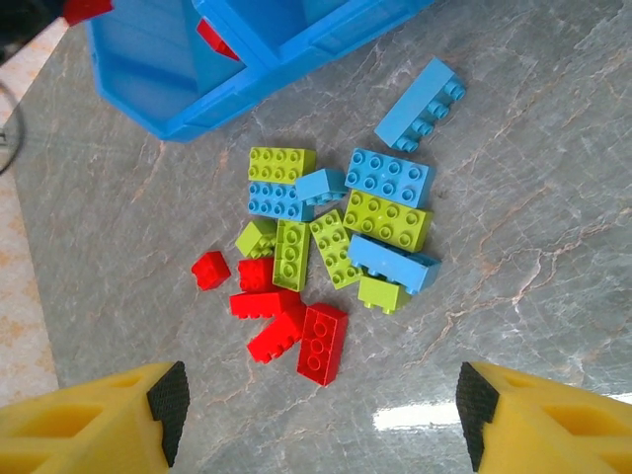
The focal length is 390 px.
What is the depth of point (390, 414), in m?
0.323
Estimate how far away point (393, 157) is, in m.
0.289
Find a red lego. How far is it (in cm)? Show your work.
Pixel: (323, 341)
Edge pixels: (315, 381), (328, 305)
Span in the image = sqrt((328 - 315)^2 + (381 - 305)^2) = 77 px
Real span ≈ 6.9 cm
Distance = focal length * real span / span in the image = 390 * 6.9 / 77 = 34.9 cm
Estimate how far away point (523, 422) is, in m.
0.065
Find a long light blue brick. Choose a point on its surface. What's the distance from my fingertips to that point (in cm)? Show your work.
Where the fingertips would meet: pixel (321, 378), depth ≈ 9.3 cm
Long light blue brick: pixel (420, 103), depth ≈ 26.4 cm
Forward = object depth - fingertip depth = 26.4 - 9.3 = 17.1 cm
Right of the fingertips ≈ 6.8 cm
Down from the fingertips ≈ -12.5 cm
Distance = sqrt(forward^2 + right^2 + down^2) = sqrt(17.1^2 + 6.8^2 + (-12.5)^2) = 22.2 cm
